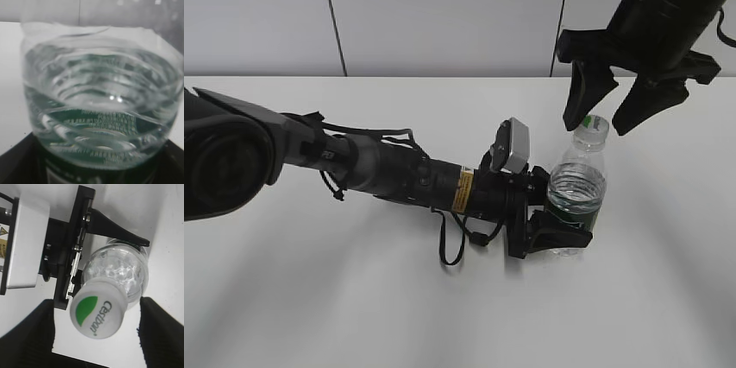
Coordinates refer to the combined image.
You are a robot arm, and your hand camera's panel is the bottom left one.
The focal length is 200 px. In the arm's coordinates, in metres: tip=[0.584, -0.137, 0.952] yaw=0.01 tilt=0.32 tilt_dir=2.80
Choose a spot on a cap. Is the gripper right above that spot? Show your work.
Cap: at (98, 314)
Spot straight below the gripper: (97, 314)
Error right in the image ≈ 0.004 m
Error up in the image ≈ 0.008 m
Image right, in the arm's axes = (cos(yaw), sin(yaw)) = (cos(0.01), sin(0.01)) = (1.000, 0.010)
Image up, in the arm's axes = (-sin(yaw), cos(yaw)) = (-0.010, 1.000)
Move = error right * image right + error up * image up = 0.004 * (1.000, 0.010) + 0.008 * (-0.010, 1.000) = (0.004, 0.008) m
New position = tip + move = (0.584, -0.137) + (0.004, 0.008) = (0.588, -0.129) m
Distance to move = sqrt(0.004^2 + 0.008^2) = 0.009 m
Lined up (within 0.02 m)? 0.009 < 0.02, so yes
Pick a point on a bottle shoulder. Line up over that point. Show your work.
Bottle shoulder: at (125, 269)
Spot straight below the gripper: (97, 314)
Error right in the image ≈ 0.010 m
Error up in the image ≈ 0.017 m
Image right, in the arm's axes = (cos(yaw), sin(yaw)) = (cos(0.01), sin(0.01)) = (1.000, 0.010)
Image up, in the arm's axes = (-sin(yaw), cos(yaw)) = (-0.010, 1.000)
Move = error right * image right + error up * image up = 0.010 * (1.000, 0.010) + 0.017 * (-0.010, 1.000) = (0.010, 0.017) m
New position = tip + move = (0.584, -0.137) + (0.010, 0.017) = (0.594, -0.120) m
Distance to move = sqrt(0.010^2 + 0.017^2) = 0.01972 m
Lined up already (within 0.02 m)? 0.01972 < 0.02, so yes
